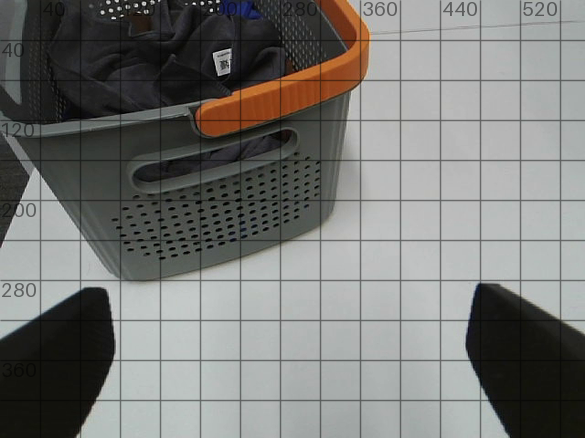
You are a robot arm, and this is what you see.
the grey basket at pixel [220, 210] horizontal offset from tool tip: Left: 5 cm
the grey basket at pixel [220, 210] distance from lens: 36 cm
